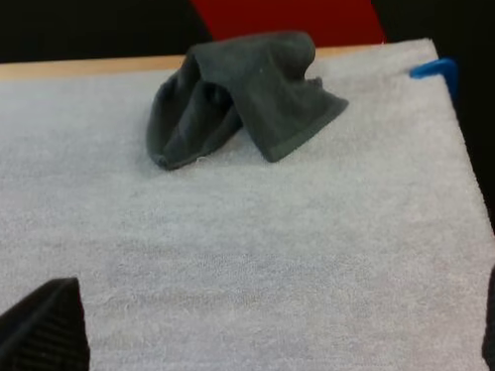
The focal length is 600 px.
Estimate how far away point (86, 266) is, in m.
0.531
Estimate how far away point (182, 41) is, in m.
0.970
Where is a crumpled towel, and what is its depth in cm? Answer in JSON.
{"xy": [235, 100], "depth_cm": 61.6}
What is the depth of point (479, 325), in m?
0.445
